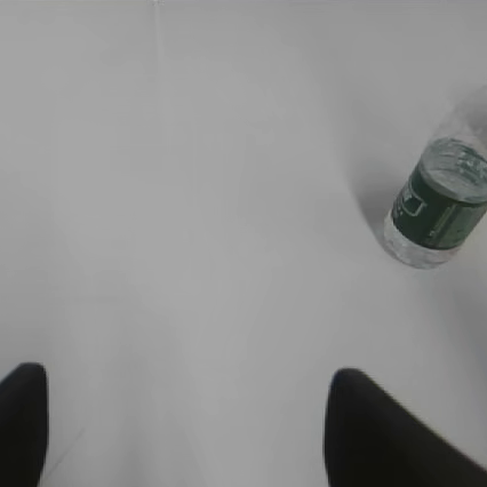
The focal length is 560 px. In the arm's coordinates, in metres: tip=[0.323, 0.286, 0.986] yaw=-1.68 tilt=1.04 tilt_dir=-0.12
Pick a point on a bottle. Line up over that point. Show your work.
Bottle: at (452, 188)
Spot straight below the gripper: below the image
Gap right in the image ~ 0.179 m
Gap up in the image ~ 0.220 m
Image right, in the arm's axes = (cos(yaw), sin(yaw)) = (cos(-1.68), sin(-1.68)) = (-0.109, -0.994)
Image up, in the arm's axes = (-sin(yaw), cos(yaw)) = (0.994, -0.109)
Move = gap right * image right + gap up * image up = 0.179 * (-0.109, -0.994) + 0.220 * (0.994, -0.109) = (0.199, -0.202) m
Target = tip + move = (0.323, 0.286) + (0.199, -0.202) = (0.522, 0.084) m
Length of the move = sqrt(0.199**2 + (-0.202)**2) = 0.284 m
Already lined up (within 0.02 m)? 0.284 >= 0.02, so no
